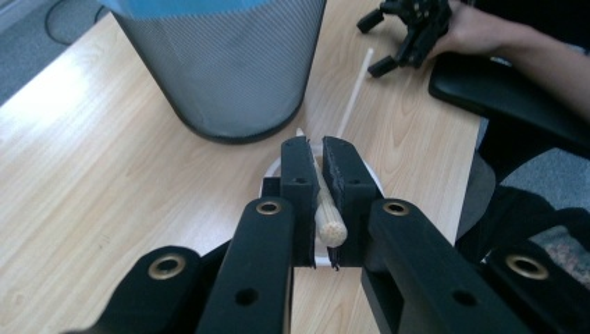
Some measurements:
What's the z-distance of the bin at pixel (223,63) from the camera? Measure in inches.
10.1 in
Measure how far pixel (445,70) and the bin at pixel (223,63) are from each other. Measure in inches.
13.4 in
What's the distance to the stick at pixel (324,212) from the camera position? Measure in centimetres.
8.8 cm
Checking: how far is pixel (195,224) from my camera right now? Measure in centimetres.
34.7 cm
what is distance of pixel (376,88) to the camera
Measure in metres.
0.449 m
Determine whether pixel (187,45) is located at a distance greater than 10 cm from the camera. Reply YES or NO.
YES
